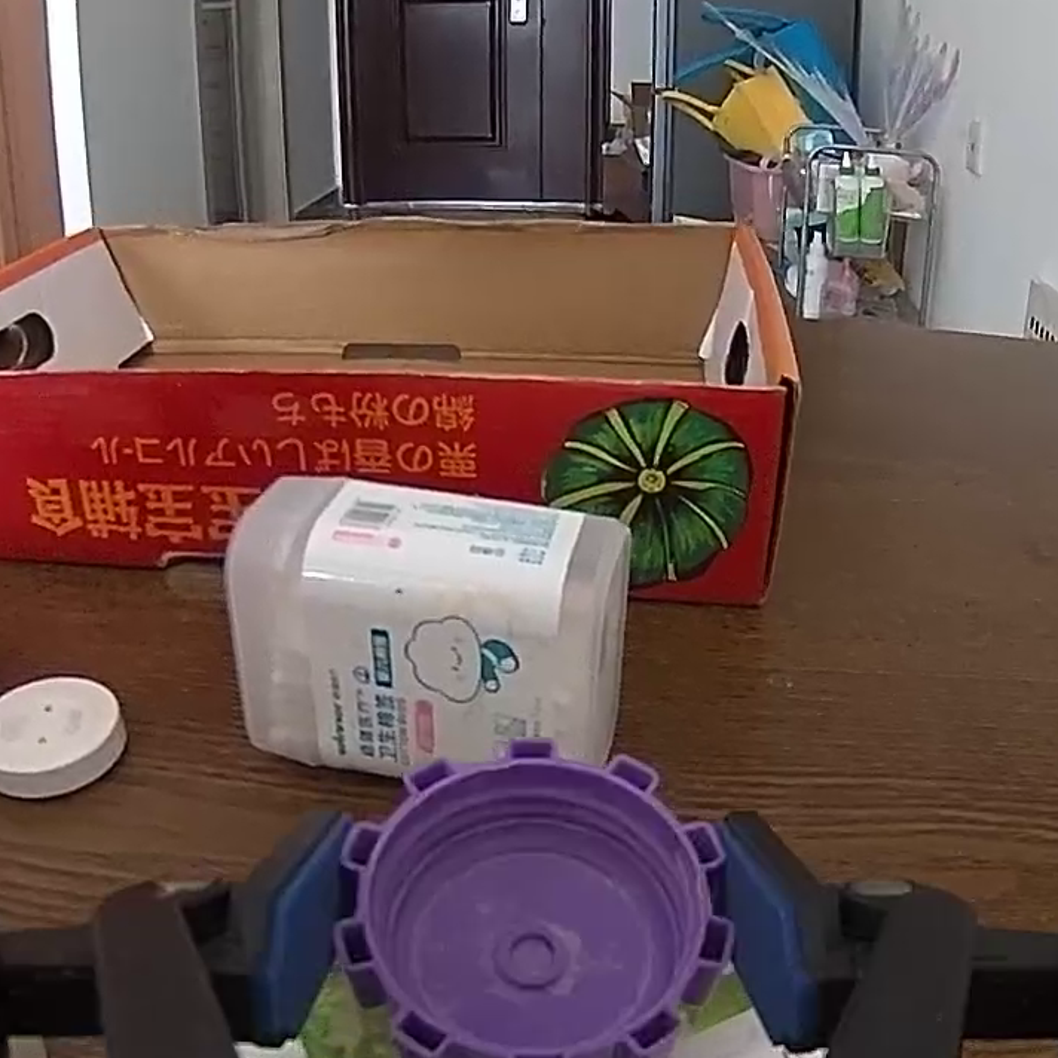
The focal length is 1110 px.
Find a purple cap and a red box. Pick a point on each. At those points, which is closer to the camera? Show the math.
Purple cap: pixel (535, 927), depth: about 13.6 cm
Red box: pixel (312, 391), depth: about 30.4 cm
Depths: 13.6 < 30.4
Closer: purple cap
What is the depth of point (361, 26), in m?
4.276
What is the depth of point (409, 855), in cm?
13.6
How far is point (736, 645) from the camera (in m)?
0.310
